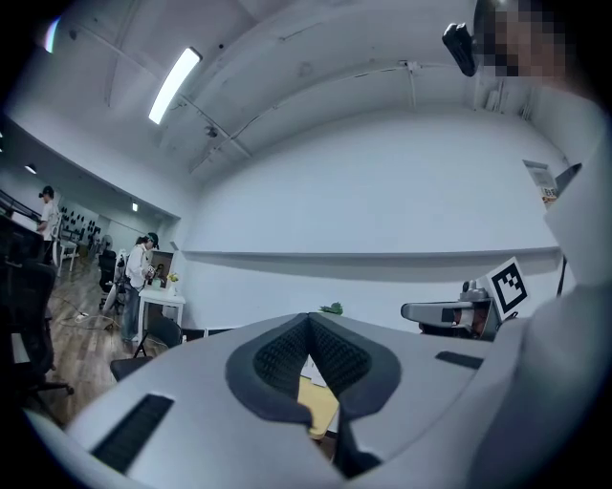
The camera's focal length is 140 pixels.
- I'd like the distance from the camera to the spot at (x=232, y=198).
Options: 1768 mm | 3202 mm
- 1768 mm
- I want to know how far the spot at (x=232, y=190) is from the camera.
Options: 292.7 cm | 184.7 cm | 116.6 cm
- 184.7 cm
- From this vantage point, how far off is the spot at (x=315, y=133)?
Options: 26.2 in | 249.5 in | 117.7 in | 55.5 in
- 55.5 in
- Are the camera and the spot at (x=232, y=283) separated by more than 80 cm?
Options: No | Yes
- Yes
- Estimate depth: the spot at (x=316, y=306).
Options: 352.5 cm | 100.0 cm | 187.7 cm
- 100.0 cm
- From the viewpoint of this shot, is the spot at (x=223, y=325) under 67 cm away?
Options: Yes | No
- No
